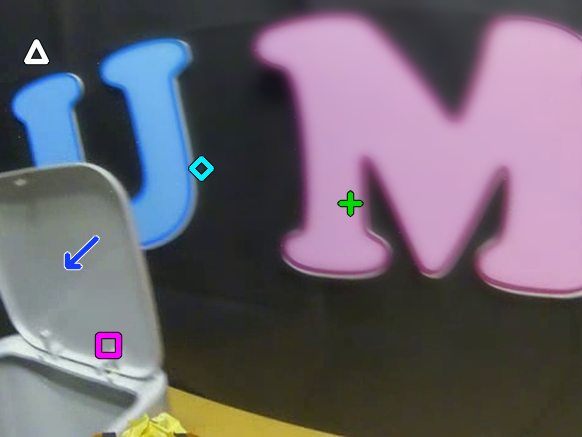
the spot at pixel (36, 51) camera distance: 44 cm.
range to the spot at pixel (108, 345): 28 cm.
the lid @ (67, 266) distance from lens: 27 cm.
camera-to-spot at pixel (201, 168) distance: 46 cm.
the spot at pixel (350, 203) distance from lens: 40 cm.
